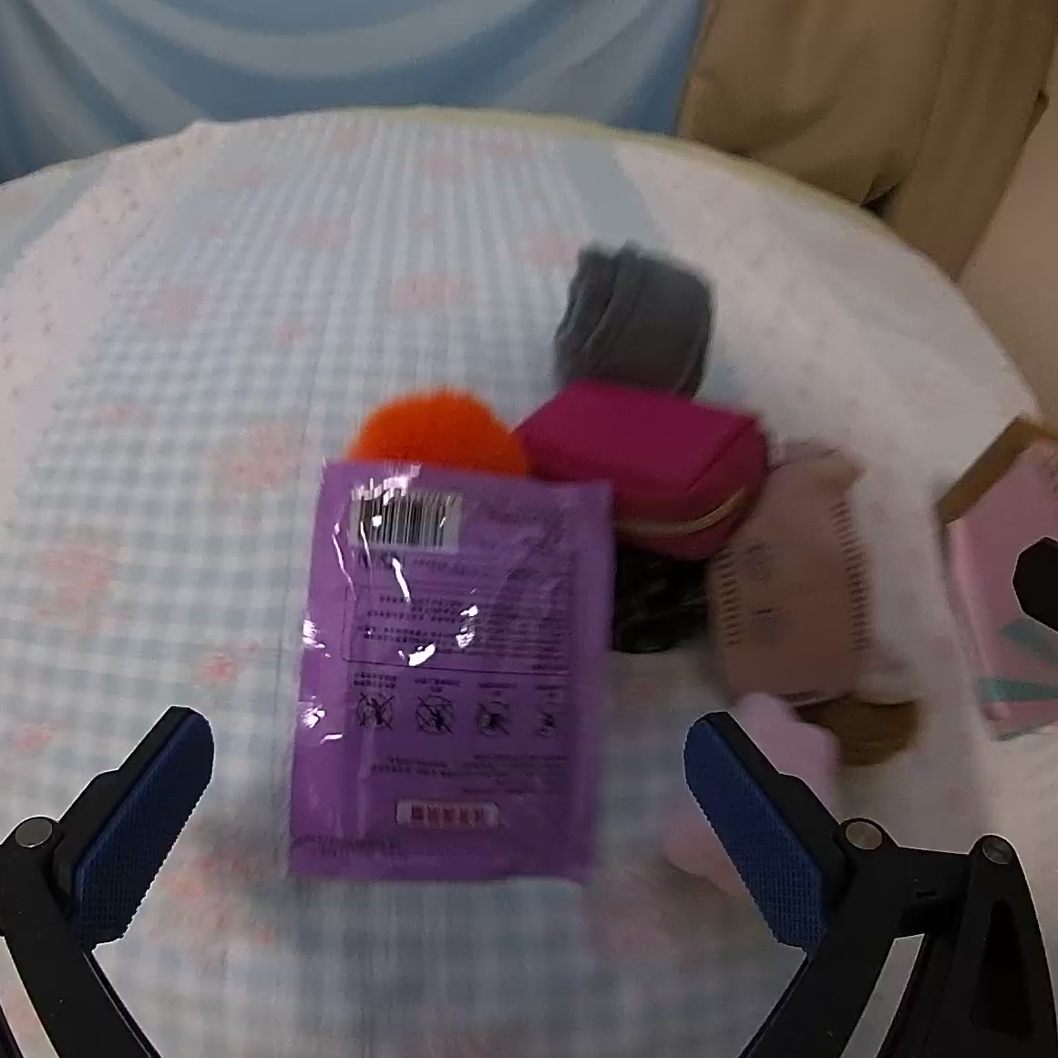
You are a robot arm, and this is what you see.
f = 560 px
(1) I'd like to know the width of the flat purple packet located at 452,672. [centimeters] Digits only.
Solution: 9.7
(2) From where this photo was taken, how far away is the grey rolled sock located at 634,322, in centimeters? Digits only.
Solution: 22.8
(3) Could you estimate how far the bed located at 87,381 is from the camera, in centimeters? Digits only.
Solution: 27.5
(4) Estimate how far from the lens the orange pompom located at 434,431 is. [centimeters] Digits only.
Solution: 19.9
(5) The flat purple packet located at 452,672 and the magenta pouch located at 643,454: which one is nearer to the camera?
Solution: flat purple packet
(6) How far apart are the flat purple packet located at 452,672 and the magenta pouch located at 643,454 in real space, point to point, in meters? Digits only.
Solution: 0.111
